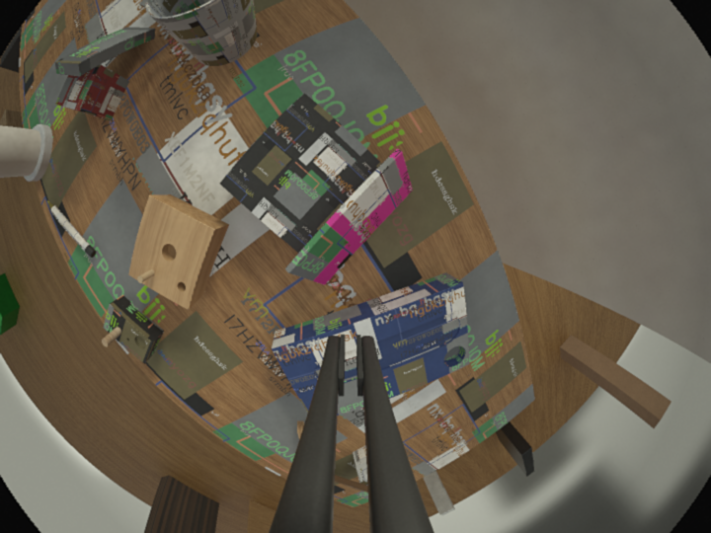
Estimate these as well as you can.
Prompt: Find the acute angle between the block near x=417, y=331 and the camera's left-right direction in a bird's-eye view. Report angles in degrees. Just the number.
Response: 16

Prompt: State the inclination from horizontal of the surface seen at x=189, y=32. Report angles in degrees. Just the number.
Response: 87

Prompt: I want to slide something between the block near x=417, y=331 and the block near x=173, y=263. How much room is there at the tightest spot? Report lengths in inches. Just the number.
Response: 4

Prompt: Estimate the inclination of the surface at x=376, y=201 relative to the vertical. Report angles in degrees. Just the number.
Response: 39

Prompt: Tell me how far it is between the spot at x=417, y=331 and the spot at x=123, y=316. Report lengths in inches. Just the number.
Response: 14

